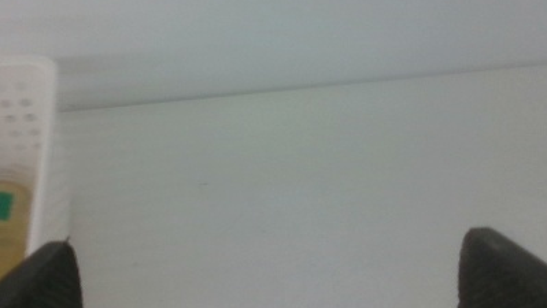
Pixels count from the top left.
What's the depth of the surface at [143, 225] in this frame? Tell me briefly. 21.5 inches or so.
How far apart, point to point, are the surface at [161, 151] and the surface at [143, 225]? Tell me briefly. roughly 3.3 inches
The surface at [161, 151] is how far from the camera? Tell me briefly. 23.6 inches or so.
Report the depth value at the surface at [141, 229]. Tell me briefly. It's 21.3 inches away.
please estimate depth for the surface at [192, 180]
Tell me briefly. Looks like 22.7 inches.
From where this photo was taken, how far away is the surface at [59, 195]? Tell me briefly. Roughly 18.5 inches from the viewpoint.
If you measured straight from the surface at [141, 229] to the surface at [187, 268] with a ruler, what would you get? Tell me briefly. Close to 2.3 inches.
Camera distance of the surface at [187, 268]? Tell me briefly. Approximately 20.4 inches.
